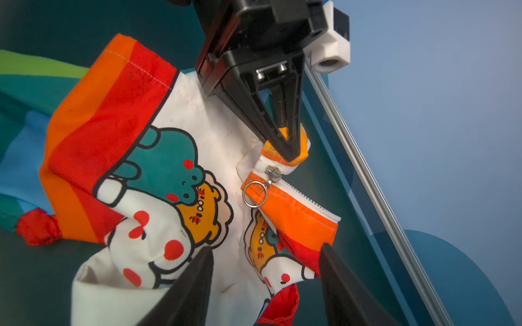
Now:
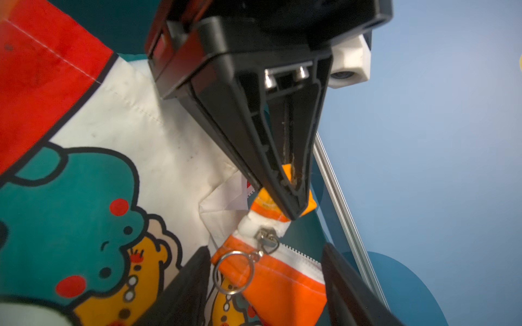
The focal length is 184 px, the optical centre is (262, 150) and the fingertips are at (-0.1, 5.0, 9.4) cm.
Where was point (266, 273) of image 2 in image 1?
[276, 197]
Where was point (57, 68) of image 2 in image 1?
[151, 83]
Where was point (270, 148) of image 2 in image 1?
[266, 113]
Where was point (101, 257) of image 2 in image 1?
[183, 188]
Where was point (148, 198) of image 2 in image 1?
[203, 160]
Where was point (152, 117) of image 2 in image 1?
[201, 108]
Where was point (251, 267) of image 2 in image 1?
[265, 192]
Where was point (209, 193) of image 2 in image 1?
[241, 158]
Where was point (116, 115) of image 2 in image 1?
[181, 107]
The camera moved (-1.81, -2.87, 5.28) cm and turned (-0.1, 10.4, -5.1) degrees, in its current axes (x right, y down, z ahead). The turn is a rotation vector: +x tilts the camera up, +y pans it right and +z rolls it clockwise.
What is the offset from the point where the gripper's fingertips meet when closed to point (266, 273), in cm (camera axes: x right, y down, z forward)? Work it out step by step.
Match in image 1: (276, 197)
Lens distortion: small
Without the rotation = (276, 197) rotated by (0.1, -10.4, 5.1) degrees = (238, 196)
Parallax in y = 196 - 273 = -77 px
Pixels from centre = 196 - 150 = 46 px
Depth = (focal length · move down - pixels from centre · move ahead) / parallax = (184 · (-2.87) - 46 · 5.28) / (-77) = (-528.08 - 242.88) / (-77) = -770.96 / (-77) = 10.0 cm
Right of the camera ≈ 0.2 cm
Down from the camera ≈ 6.3 cm
Offset = (right, down, depth) - fingertips = (0.2, 6.3, 10.0) - (-0.1, 5.0, 9.4) = (0.3, 1.3, 0.6) cm
Between the fingers? maybe
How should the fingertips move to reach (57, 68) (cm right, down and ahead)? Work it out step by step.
Match in image 1: (151, 83)
Lens distortion: small
Without the rotation = (151, 83) rotated by (0.1, -10.4, 5.1) degrees = (107, 61)
Parallax in x = 107 - 57 = 50 px
Pixels from centre = 107 - 262 = -155 px
Depth = (focal length · move right - pixels from centre · move ahead) / parallax = (184 · (-1.81) - (-155) · 5.28) / 50 = (-333.04 - (-818.4)) / 50 = 485.36 / 50 = 9.7 cm
Right of the camera ≈ -10.9 cm
Down from the camera ≈ -4.1 cm
Offset = (right, down, depth) - fingertips = (-10.9, -4.1, 9.7) - (-0.1, 5.0, 9.4) = (-10.8, -9.1, 0.3) cm
Between the fingers? no
